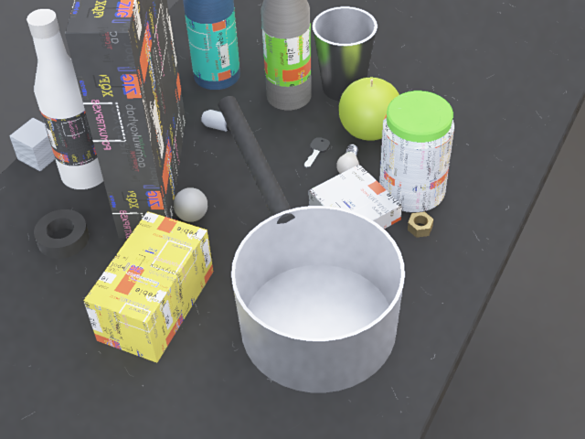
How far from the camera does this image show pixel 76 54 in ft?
2.803

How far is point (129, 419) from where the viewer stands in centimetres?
89.5

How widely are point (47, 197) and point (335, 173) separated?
35.2 cm

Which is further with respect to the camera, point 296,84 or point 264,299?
point 296,84

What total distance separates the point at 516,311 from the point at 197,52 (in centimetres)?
85.1

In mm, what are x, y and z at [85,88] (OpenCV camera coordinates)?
(-202, -128, 885)

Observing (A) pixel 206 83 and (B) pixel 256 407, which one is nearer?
(B) pixel 256 407

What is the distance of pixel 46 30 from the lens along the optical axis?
953 mm

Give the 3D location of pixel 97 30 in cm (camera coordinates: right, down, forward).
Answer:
(-18.0, -17.4, 83.7)

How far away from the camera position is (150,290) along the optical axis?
0.910 metres

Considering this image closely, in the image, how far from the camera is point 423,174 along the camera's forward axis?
3.321 feet

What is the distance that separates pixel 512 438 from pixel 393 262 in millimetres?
743

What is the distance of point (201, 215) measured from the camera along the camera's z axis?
1051 millimetres

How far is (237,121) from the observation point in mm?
1006

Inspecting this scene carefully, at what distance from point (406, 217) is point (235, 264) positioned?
25.5 centimetres

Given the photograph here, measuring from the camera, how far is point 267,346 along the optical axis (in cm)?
87.2

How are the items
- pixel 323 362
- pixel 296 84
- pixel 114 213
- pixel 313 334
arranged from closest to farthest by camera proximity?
pixel 323 362 → pixel 313 334 → pixel 114 213 → pixel 296 84
